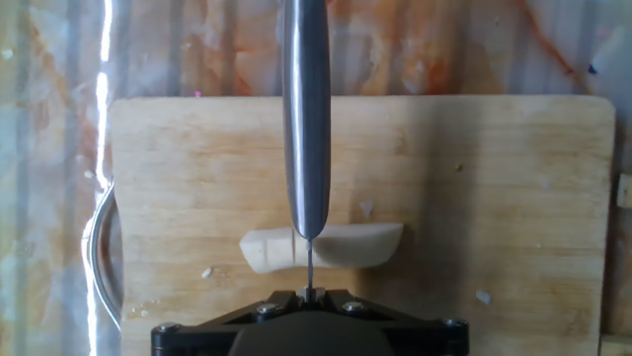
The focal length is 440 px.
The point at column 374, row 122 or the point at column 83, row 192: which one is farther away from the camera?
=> the point at column 83, row 192
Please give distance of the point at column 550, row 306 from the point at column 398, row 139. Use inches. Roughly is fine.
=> 6 inches
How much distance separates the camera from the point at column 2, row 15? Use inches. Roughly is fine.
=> 13 inches
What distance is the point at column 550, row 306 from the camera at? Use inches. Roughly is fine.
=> 12 inches
